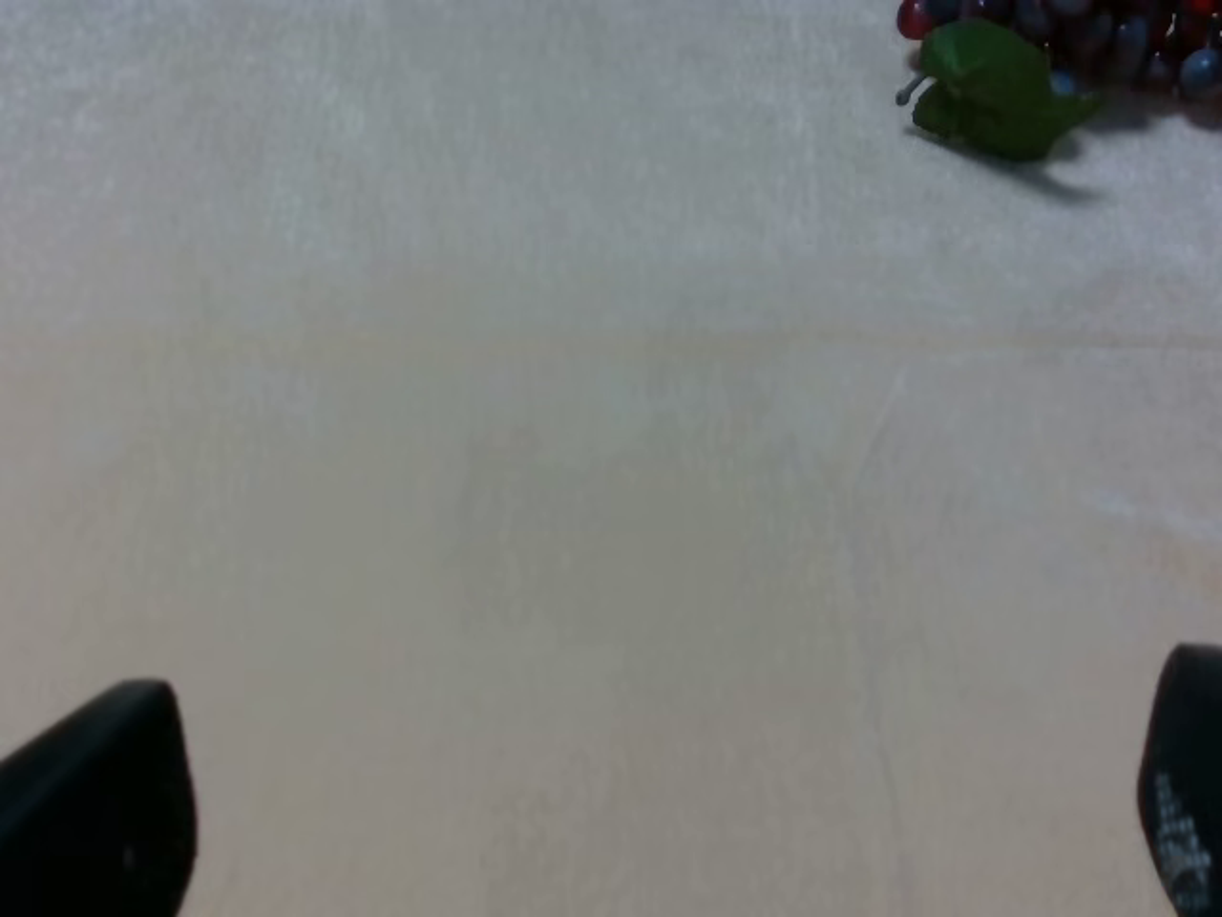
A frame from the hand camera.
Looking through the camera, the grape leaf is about 43.6 cm away.
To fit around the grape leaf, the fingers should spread 6.5 cm.
